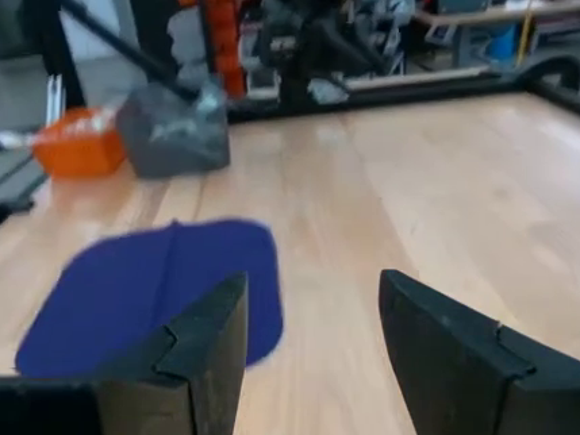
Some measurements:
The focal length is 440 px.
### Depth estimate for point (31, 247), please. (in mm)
423 mm

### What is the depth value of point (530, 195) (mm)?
422 mm

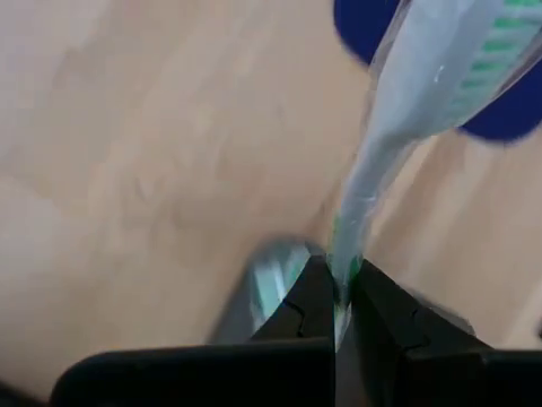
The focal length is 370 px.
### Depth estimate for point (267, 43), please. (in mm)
258 mm

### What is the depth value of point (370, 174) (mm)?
78 mm

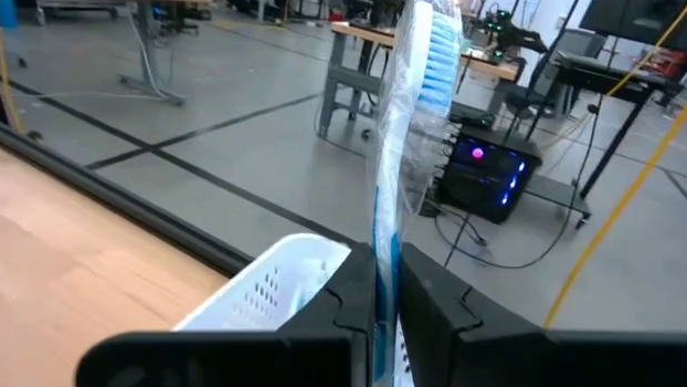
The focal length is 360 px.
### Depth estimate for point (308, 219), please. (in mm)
1784 mm

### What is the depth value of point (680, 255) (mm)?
2267 mm

